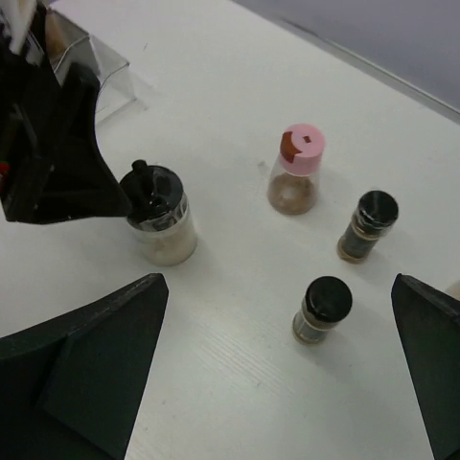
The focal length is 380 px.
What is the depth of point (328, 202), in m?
0.488
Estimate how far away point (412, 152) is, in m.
0.540
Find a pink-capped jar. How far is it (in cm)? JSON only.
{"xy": [295, 181], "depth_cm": 42.2}
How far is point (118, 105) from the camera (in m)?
0.533
